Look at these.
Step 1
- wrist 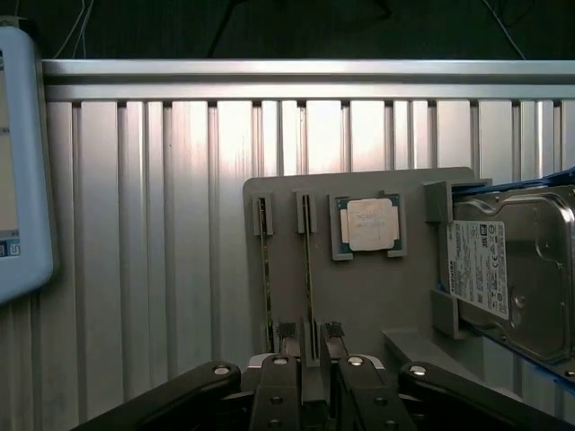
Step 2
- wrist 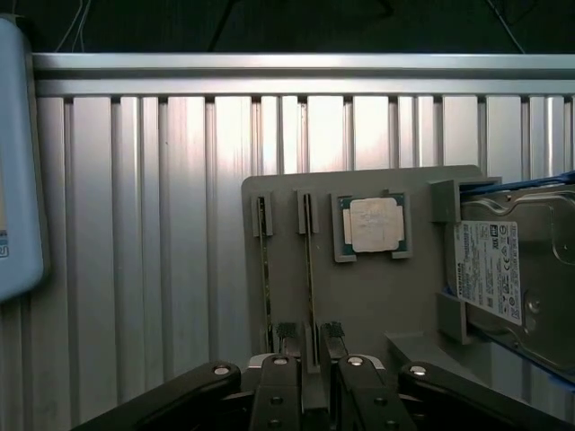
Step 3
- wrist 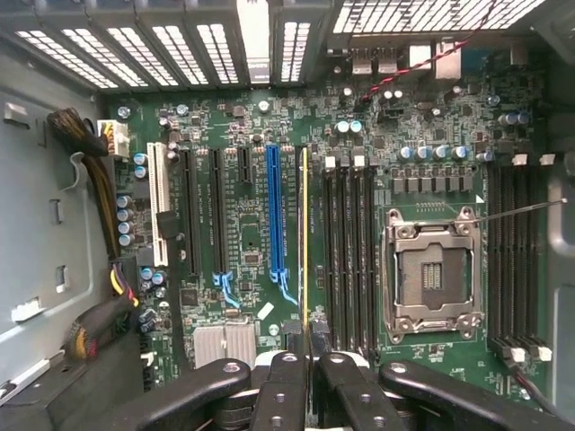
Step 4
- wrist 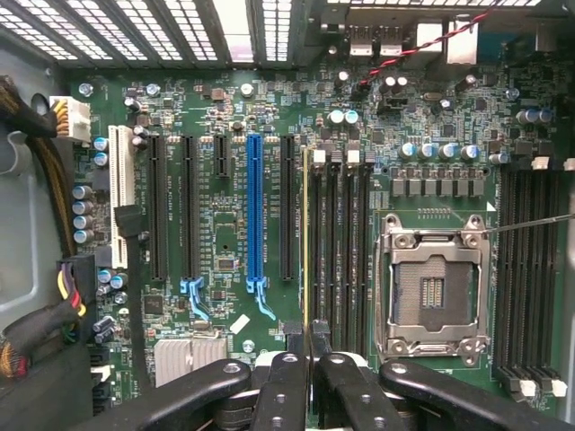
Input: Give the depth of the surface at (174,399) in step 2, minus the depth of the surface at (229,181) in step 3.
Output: -175 millimetres
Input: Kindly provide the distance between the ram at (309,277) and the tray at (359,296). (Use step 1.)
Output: about 50 millimetres
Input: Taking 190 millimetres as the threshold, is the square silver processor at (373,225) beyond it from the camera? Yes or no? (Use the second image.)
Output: yes
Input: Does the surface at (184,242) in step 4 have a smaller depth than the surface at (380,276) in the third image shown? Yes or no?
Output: yes
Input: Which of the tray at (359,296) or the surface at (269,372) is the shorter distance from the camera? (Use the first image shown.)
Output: the surface at (269,372)
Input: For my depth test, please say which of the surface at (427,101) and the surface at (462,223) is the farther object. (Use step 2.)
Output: the surface at (427,101)
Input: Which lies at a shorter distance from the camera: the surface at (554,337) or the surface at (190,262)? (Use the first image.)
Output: the surface at (554,337)
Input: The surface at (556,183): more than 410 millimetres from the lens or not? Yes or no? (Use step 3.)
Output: no
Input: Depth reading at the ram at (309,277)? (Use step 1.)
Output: about 298 millimetres
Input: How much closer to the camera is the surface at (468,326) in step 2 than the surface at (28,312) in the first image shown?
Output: 41 millimetres
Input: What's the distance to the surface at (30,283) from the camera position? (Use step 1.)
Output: about 273 millimetres
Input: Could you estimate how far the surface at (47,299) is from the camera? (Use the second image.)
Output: about 297 millimetres
